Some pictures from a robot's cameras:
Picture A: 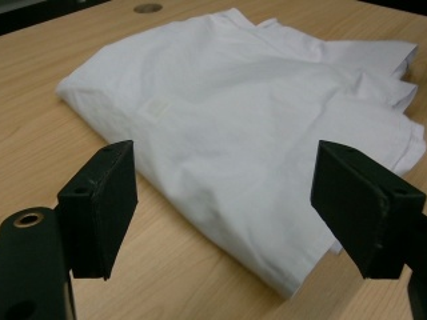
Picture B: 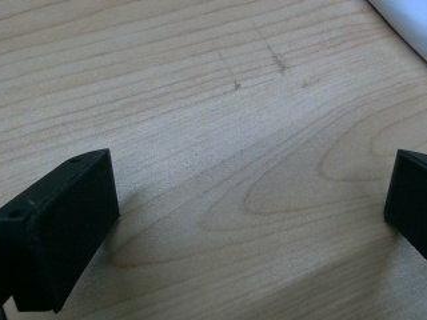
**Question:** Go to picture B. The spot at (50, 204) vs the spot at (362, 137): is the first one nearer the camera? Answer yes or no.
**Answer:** yes

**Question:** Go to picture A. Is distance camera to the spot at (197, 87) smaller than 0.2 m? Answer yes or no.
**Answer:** no

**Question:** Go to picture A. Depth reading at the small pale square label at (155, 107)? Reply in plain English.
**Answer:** 0.227 m, roughly.

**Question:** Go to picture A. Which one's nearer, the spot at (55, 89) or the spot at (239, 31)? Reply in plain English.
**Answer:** That would be the spot at (55, 89).

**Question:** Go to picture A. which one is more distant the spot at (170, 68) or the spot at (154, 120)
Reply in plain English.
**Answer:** The spot at (170, 68) is further.

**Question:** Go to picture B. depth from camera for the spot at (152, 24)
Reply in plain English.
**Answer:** Its depth is about 0.132 m.

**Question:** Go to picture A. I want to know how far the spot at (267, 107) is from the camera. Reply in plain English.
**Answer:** It's roughly 0.216 m from the lens.

